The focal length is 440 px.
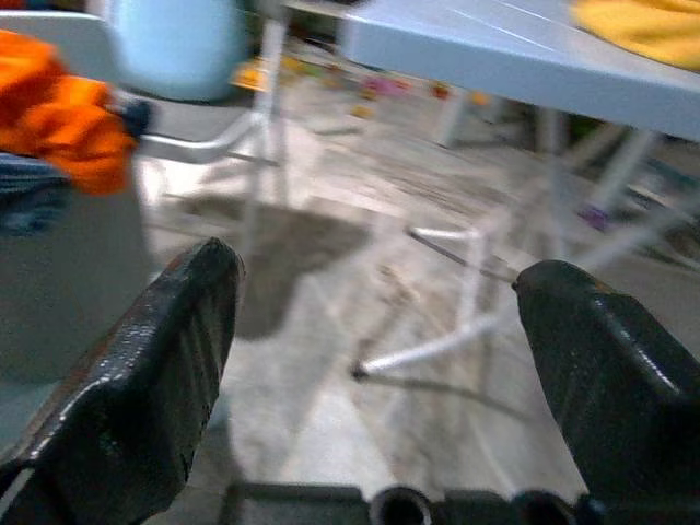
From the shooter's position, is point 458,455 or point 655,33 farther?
point 458,455

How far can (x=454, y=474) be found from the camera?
2.798ft

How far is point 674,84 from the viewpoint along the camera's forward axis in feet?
1.25

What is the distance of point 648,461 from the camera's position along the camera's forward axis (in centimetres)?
6.5

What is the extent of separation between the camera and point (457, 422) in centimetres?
93.1

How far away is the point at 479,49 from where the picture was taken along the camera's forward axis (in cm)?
41.3

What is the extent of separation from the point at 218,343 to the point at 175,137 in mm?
855

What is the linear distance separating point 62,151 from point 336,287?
82.9 centimetres

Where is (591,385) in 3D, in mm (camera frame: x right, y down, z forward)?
(41, 22, 76)

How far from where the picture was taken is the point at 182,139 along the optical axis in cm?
84.2

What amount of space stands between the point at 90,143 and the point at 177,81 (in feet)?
2.04

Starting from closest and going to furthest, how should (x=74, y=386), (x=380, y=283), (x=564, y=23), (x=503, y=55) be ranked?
(x=74, y=386) → (x=503, y=55) → (x=564, y=23) → (x=380, y=283)

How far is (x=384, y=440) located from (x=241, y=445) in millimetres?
278

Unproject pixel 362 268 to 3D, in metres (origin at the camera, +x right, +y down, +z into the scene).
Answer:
(0.036, 0.029, 1.241)

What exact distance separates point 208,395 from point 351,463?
84.8cm

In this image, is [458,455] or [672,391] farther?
[458,455]

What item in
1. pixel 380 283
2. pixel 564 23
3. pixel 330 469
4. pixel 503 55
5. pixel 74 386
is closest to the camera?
pixel 74 386

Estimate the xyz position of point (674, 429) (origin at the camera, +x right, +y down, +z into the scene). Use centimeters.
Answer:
(4.4, 2.3, 6.1)

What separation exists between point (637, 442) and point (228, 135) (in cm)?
90.5

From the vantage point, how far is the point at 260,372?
963 millimetres

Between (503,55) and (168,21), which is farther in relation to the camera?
(168,21)

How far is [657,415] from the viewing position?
6.2 cm

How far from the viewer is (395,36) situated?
426mm
